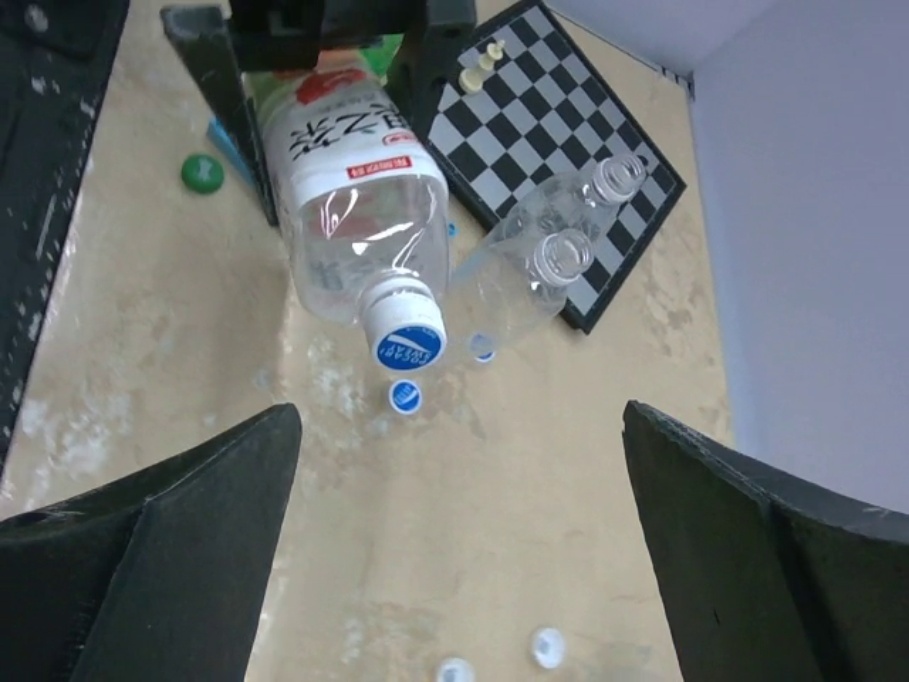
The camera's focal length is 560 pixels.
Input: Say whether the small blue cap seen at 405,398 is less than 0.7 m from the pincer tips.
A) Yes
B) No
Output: A
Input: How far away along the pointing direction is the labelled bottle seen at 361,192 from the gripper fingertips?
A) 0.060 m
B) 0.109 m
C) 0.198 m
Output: B
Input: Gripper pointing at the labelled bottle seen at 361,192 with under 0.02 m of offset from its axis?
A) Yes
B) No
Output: B
